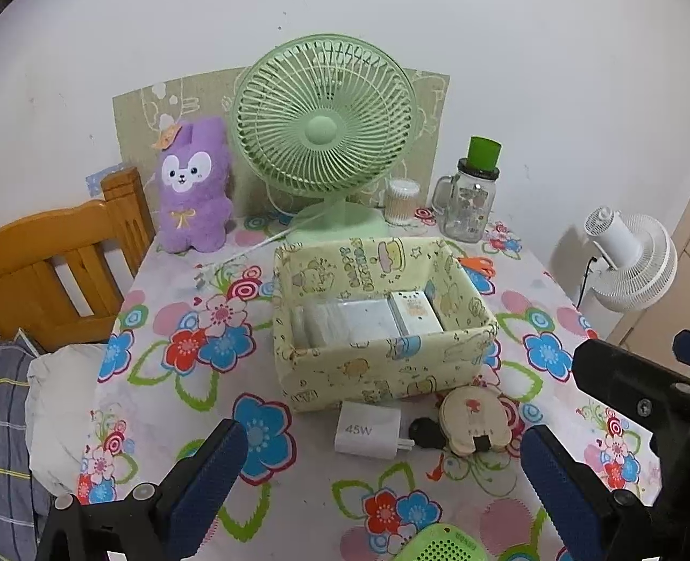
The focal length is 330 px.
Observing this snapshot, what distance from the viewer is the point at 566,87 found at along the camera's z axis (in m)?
0.51

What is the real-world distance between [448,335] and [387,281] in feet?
0.50

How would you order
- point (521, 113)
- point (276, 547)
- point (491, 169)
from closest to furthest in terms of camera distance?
point (276, 547)
point (491, 169)
point (521, 113)

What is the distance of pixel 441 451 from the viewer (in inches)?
10.79

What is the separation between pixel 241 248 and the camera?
530 millimetres

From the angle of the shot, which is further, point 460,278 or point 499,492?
point 460,278

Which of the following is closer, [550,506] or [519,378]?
[550,506]

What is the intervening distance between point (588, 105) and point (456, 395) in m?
0.73

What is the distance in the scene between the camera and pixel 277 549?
20.1 centimetres

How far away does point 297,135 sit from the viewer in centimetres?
34.4

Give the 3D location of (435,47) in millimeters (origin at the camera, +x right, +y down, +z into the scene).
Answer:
(142, -421, 463)

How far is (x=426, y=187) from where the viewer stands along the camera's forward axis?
0.65 metres

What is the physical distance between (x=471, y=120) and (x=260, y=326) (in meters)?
0.54

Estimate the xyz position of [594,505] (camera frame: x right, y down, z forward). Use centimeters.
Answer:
(5.9, 5.2, 4.8)

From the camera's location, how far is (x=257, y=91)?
318 mm

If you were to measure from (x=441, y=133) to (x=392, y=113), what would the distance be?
28.8 centimetres

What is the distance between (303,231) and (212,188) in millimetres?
167

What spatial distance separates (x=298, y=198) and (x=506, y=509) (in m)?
0.59

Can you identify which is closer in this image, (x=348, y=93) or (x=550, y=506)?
(x=550, y=506)

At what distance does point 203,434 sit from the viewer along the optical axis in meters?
0.28

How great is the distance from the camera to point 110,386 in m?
0.32

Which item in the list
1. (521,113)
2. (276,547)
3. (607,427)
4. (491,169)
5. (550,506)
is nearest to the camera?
(550,506)

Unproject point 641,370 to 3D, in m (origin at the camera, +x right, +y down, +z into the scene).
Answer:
(0.083, 0.022, 0.062)
